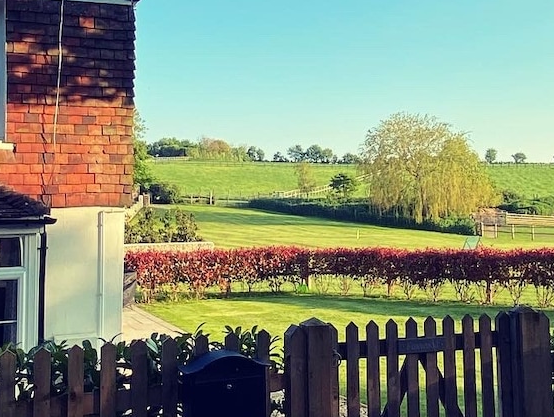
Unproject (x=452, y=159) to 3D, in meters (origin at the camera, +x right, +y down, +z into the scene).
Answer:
(13.29, -3.78, 52.81)

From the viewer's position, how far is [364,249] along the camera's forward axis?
21829mm

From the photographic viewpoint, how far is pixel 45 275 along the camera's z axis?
378 inches

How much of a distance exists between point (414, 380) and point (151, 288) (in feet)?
54.3

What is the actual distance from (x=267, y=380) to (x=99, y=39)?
24.0ft

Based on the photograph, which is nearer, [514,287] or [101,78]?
[101,78]

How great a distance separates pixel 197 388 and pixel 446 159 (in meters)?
51.2

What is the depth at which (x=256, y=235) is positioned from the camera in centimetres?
4111

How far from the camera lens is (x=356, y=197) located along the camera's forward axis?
206 ft

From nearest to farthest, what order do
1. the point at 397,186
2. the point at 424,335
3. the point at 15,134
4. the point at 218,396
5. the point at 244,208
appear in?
the point at 218,396
the point at 424,335
the point at 15,134
the point at 397,186
the point at 244,208

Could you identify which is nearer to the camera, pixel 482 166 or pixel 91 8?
pixel 91 8

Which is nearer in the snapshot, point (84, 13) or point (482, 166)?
point (84, 13)

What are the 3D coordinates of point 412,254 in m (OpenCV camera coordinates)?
(4.02, 1.33, 20.88)

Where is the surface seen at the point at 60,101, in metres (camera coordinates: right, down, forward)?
(-3.03, -1.51, 9.76)

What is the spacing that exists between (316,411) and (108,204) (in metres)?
6.73

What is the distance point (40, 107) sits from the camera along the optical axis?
966 centimetres

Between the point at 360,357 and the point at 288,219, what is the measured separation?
54.0 m

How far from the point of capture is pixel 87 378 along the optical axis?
376 centimetres

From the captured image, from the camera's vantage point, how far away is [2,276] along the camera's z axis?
8.52m

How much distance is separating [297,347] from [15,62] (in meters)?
7.22

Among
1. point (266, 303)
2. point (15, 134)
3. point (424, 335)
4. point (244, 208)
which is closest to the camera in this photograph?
point (424, 335)

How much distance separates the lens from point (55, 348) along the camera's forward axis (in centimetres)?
384

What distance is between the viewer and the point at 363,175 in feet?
187
